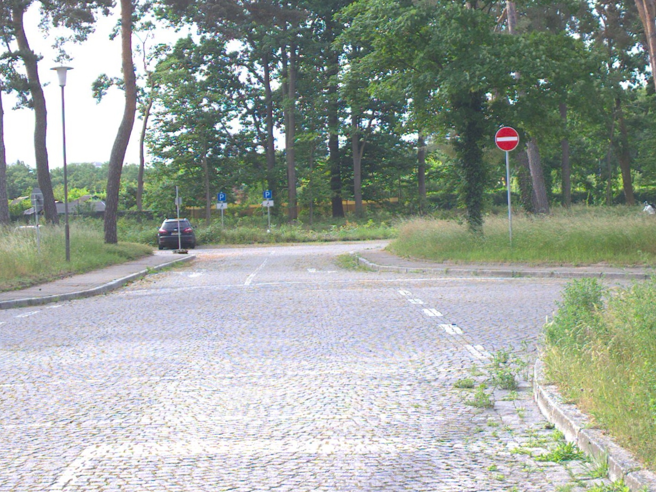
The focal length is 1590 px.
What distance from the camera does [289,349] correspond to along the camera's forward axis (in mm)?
17172

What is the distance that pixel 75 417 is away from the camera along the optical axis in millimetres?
11963

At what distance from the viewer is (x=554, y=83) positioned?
42.6 m

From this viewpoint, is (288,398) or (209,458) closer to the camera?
(209,458)

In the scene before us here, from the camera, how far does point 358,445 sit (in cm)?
1029

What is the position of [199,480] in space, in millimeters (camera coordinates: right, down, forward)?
(-730, 1323, 9055)

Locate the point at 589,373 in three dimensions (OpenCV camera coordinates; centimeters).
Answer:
(192, 93, 1164)

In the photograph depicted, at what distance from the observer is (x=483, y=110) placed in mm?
43894

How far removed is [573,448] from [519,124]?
33633 millimetres

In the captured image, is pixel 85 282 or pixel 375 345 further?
pixel 85 282

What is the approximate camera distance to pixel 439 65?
141ft

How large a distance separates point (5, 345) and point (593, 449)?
1097 cm

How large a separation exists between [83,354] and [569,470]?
351 inches

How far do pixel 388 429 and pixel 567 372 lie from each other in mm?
1696

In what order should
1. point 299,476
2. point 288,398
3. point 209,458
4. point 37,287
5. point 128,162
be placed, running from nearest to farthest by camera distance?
point 299,476
point 209,458
point 288,398
point 37,287
point 128,162

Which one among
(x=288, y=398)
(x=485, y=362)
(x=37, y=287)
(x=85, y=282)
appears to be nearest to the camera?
(x=288, y=398)

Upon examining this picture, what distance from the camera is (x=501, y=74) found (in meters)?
40.3

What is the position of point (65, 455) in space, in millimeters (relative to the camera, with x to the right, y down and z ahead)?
(-1678, 1331, 10172)

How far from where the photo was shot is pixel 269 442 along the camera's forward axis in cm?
1050

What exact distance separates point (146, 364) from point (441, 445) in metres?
6.23

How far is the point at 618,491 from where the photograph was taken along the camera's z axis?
28.7ft

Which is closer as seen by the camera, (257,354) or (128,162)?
(257,354)

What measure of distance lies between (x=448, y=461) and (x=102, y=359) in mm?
7782
